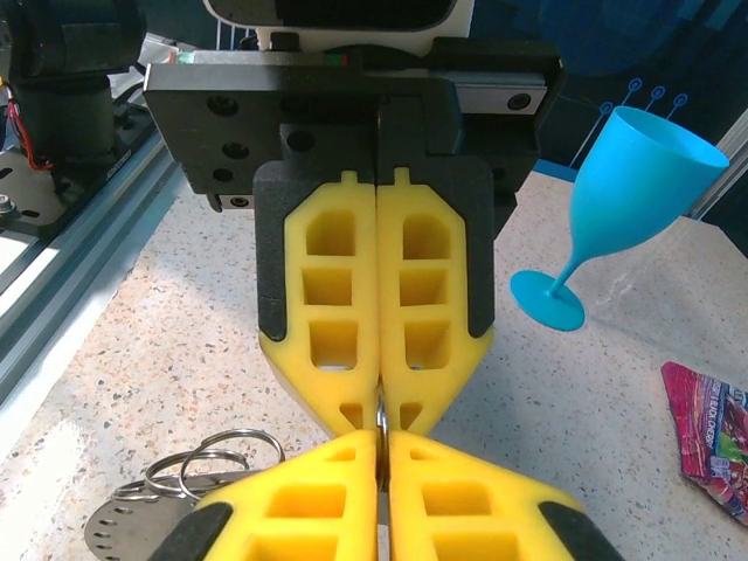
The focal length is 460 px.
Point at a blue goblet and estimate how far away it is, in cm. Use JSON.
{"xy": [608, 203], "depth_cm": 32.3}
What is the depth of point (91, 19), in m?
0.29
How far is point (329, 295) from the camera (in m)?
0.10
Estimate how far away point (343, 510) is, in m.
0.07
